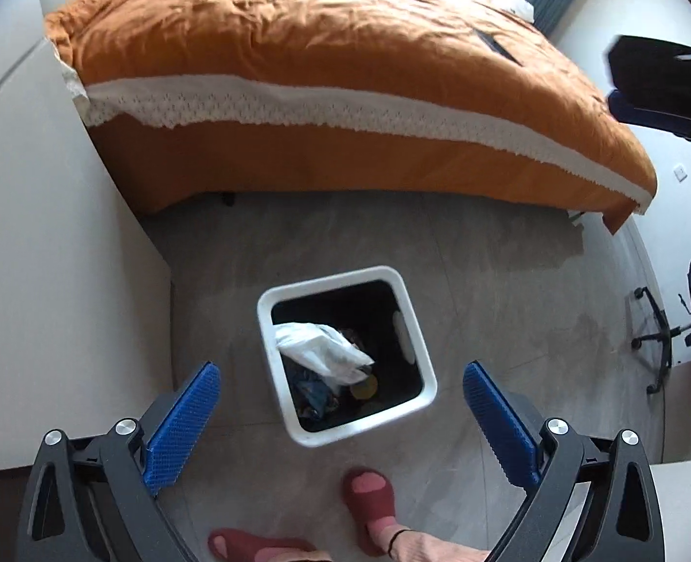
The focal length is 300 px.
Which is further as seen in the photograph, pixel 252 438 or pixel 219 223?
pixel 219 223

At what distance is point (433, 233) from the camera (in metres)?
0.848

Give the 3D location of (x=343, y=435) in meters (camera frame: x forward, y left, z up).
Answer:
(0.330, 0.002, -0.187)

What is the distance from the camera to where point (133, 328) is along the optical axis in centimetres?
34.8

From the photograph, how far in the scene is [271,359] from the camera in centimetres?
34.5

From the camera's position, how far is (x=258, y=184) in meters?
0.596

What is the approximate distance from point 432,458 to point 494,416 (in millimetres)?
680

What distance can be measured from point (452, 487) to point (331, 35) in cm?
97.0

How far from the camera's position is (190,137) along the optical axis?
0.406 metres

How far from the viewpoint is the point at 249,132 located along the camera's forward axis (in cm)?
43.9

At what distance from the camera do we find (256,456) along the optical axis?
0.542 m

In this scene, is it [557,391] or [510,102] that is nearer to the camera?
[510,102]

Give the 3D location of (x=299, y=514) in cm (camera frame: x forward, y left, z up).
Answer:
(50.9, 9.8, -51.7)

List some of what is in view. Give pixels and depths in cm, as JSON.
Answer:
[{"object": "square white trash bin", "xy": [416, 342], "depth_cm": 39.9}, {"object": "crumpled white plastic bag", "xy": [321, 353], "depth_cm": 29.0}, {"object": "grey floor", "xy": [509, 274], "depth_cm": 86.6}]

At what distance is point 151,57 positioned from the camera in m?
0.262

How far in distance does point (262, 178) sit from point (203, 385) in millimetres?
554

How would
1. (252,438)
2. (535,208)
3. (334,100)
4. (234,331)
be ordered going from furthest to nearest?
(535,208) → (234,331) → (252,438) → (334,100)

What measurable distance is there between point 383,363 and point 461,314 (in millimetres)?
360
